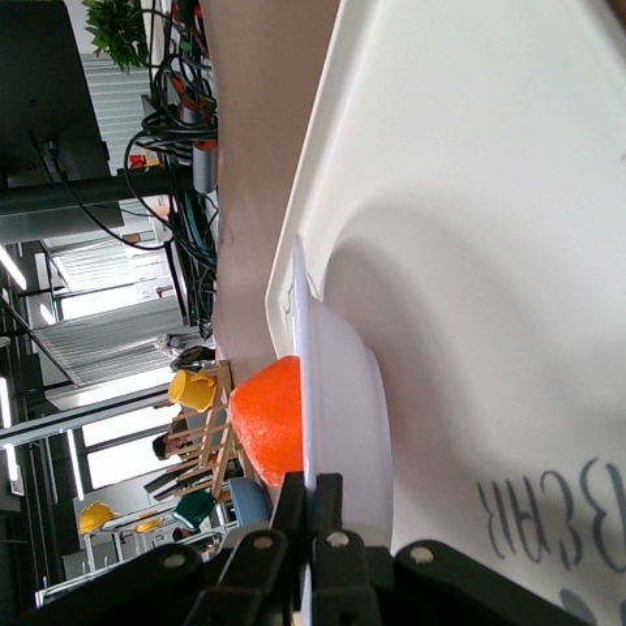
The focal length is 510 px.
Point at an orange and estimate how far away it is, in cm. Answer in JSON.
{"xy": [264, 404], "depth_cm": 24.6}
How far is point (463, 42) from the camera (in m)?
0.145
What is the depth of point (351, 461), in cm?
17.4
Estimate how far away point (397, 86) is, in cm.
18.6
